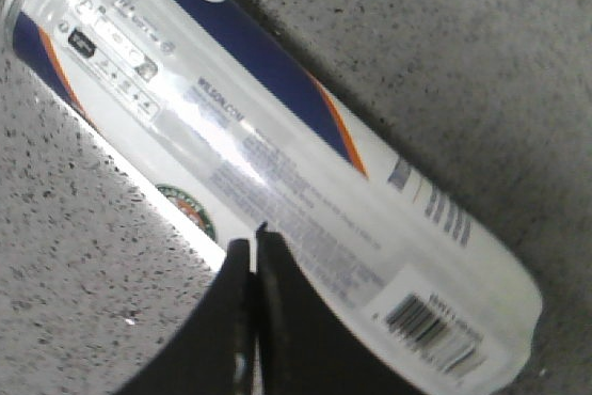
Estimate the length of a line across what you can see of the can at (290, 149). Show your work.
True size ≈ 6.6 cm
Edge pixels: (210, 236), (336, 99)
Apparent size = √((336 - 210)² + (236 - 99)²) = 186 px
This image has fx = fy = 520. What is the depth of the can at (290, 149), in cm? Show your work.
Depth = focal length · true size / apparent size = 520 · 6.6 / 186 = 18.5 cm
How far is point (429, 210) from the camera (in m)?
0.18
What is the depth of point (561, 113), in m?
0.24
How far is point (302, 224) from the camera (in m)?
0.17
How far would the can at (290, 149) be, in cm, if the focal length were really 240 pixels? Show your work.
Depth = focal length · true size / apparent size = 240 · 6.6 / 186 = 8.5 cm
